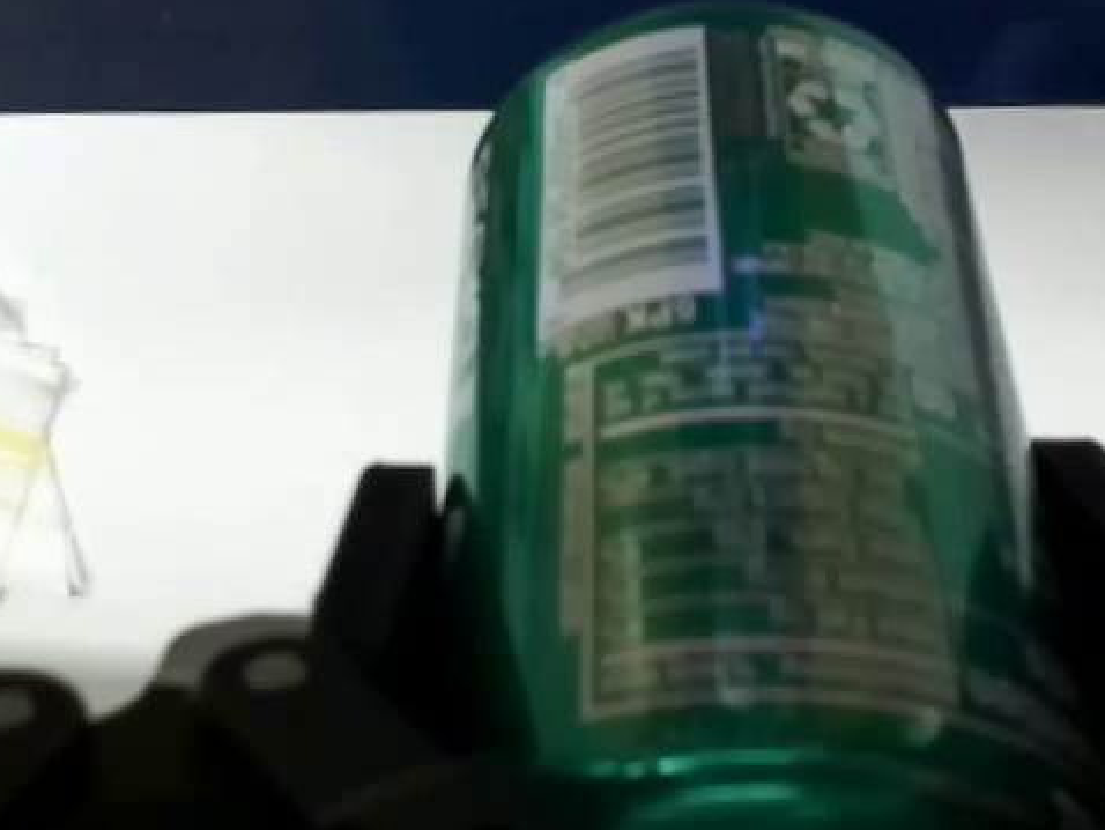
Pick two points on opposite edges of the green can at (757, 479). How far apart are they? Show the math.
Actual size ≈ 5.0 cm
Opposite edges: (459, 546), (1018, 421)
Apparent size = √((1018 − 459)² + (546 − 421)²) = 573 px
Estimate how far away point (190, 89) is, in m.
0.32
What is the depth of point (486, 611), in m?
0.14
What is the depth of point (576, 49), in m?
0.18
